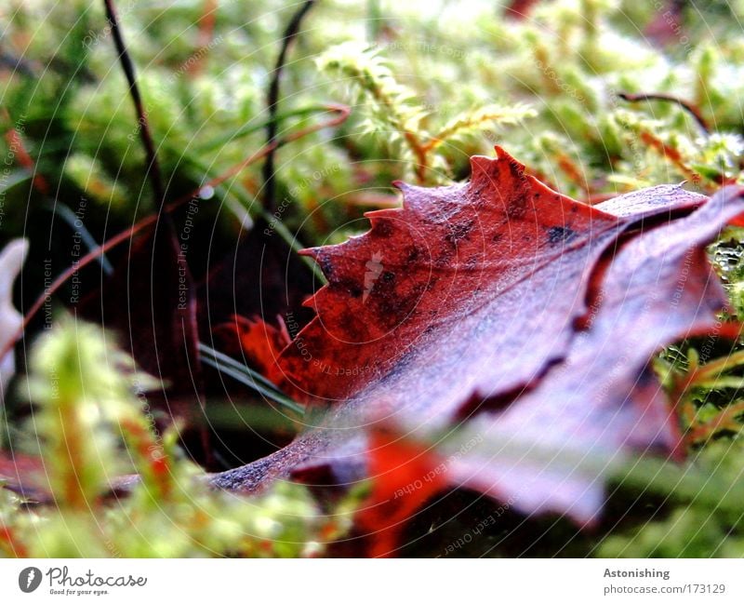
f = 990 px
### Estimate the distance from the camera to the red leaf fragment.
3.9 in.

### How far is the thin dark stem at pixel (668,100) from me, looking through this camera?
5.9 in.

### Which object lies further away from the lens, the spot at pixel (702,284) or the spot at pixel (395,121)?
The spot at pixel (395,121).

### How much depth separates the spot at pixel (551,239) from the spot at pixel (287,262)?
1.1 in.

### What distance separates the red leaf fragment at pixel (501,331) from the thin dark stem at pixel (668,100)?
2.7 in.

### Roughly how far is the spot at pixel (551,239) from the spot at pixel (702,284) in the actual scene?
0.6 in.

